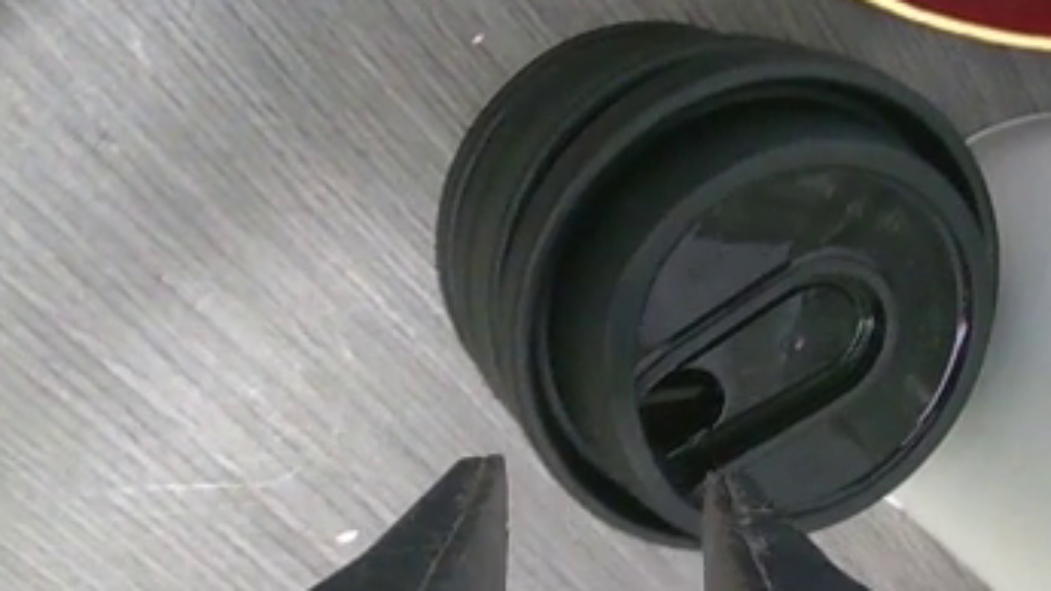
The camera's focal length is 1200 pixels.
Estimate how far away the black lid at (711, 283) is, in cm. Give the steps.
Real size ~ 8.3 cm
Opposite edges: (660, 540), (761, 38)
Size in pixels = sqrt((761 - 660)**2 + (540 - 38)**2) = 512 px
Depth = focal length * real size / size in pixels = 1200 * 8.3 / 512 = 19.5 cm
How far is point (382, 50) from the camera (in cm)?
22.6
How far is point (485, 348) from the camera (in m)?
0.208
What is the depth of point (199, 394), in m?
0.237
